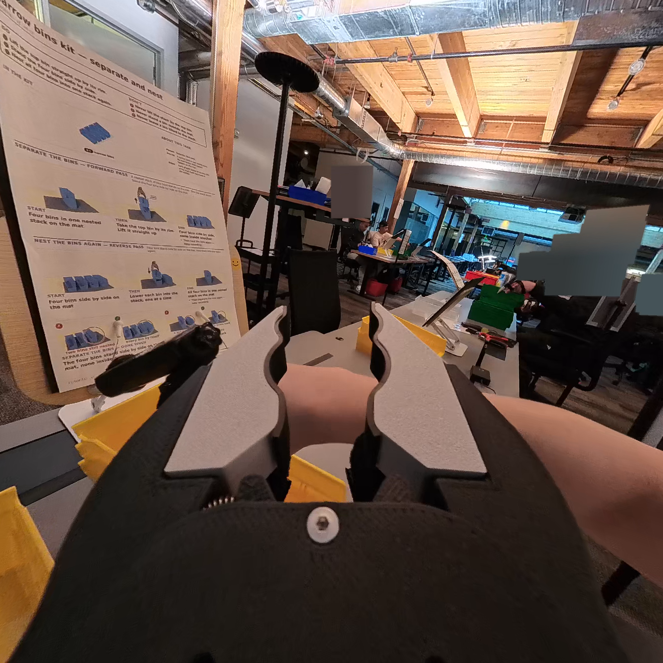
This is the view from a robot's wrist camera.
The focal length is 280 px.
Input: depth of the point at x=271, y=451
Output: 7.2 centimetres
Input: In this picture, how far from the camera is the point at x=417, y=575?
Output: 4.4 centimetres
Input: At what distance from the camera does the point at x=569, y=73 appear?
Output: 292.7 centimetres
Input: Relative to the camera, is the point at x=123, y=210 nearer than the point at x=239, y=441? (Y/N)
Output: N
Input: Work out how far the point at x=271, y=451 is from the point at x=123, y=210.
Output: 47.7 centimetres
Input: depth of the point at x=560, y=518
Output: 5.4 centimetres
